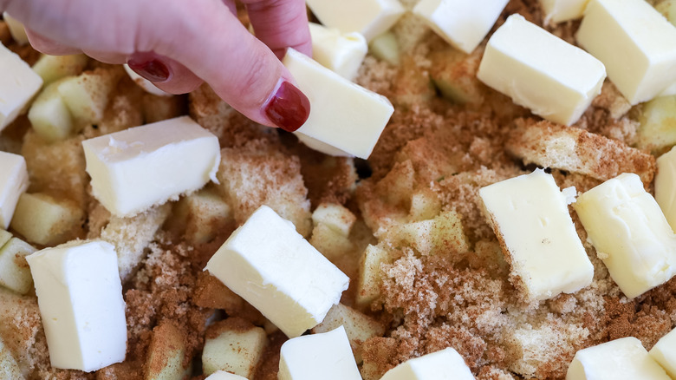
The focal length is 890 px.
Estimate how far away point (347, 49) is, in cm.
25.2
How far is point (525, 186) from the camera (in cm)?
23.4
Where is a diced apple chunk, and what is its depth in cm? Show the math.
Position in the image: (46, 219)
Edge pixels: (14, 214), (81, 223)
Size in pixels = √((81 − 14)² + (223 − 214)²) = 68 px
Physical size ≈ 1.9 cm
Distance from the camera = focal length × physical size / size in pixels = 890 × 1.9 / 68 = 24.9 cm
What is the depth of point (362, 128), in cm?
24.1
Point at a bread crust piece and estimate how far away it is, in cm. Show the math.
Position in the image: (576, 150)
Edge pixels: (510, 136), (654, 169)
Size in pixels = √((654 − 510)² + (169 − 136)²) = 148 px
Physical size ≈ 4.1 cm
Distance from the camera = focal length × physical size / size in pixels = 890 × 4.1 / 148 = 24.7 cm
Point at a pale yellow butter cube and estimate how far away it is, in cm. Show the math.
Position in the image: (538, 233)
Edge pixels: (509, 180), (569, 292)
Size in pixels = √((569 − 509)² + (292 − 180)²) = 127 px
Physical size ≈ 3.3 cm
Distance from the camera = focal length × physical size / size in pixels = 890 × 3.3 / 127 = 23.1 cm
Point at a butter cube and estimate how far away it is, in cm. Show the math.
Position in the image: (279, 271)
Edge pixels: (230, 235), (328, 310)
Size in pixels = √((328 − 230)² + (310 − 235)²) = 123 px
Physical size ≈ 3.2 cm
Distance from the camera = focal length × physical size / size in pixels = 890 × 3.2 / 123 = 23.2 cm
